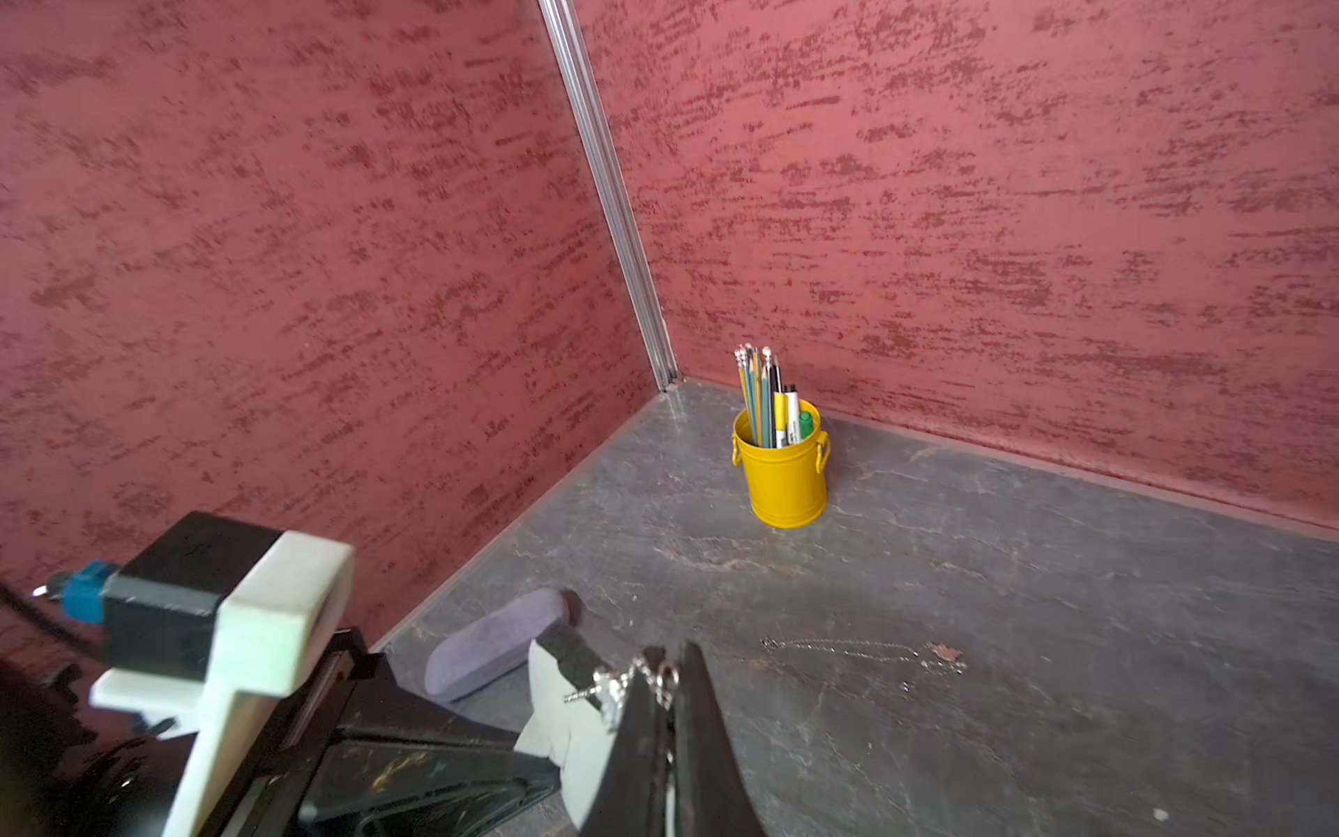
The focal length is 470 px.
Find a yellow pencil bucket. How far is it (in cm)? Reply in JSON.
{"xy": [783, 472], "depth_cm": 51.3}
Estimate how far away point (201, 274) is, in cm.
46.4
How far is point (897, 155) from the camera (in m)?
0.475
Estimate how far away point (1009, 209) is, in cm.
43.8
